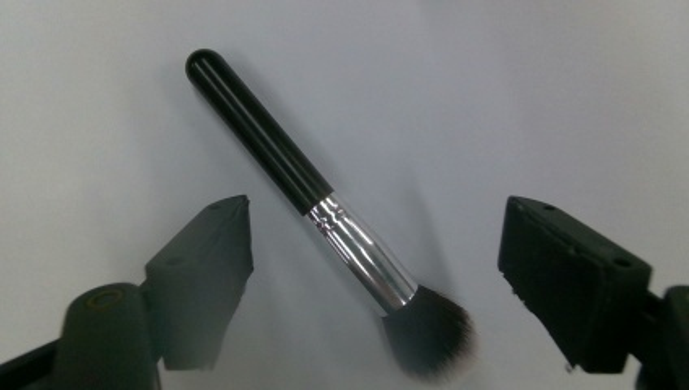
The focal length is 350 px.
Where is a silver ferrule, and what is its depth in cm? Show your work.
Pixel: (374, 265)
Opposite edges: (323, 199), (404, 305)
Size in pixels = √((404 − 323)² + (305 − 199)²) = 133 px
Actual size ≈ 5.1 cm
Depth = focal length × actual size ÷ size in pixels = 350 × 5.1 ÷ 133 = 13.4 cm
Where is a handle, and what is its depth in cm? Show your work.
Pixel: (288, 166)
Opposite edges: (193, 53), (317, 201)
Size in pixels = √((317 − 193)² + (201 − 53)²) = 193 px
Actual size ≈ 7.7 cm
Depth = focal length × actual size ÷ size in pixels = 350 × 7.7 ÷ 193 = 14.0 cm
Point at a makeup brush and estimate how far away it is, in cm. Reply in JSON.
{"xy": [426, 324], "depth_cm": 13.2}
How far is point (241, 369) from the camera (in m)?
0.15
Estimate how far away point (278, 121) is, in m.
0.15
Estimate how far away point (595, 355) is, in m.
0.07
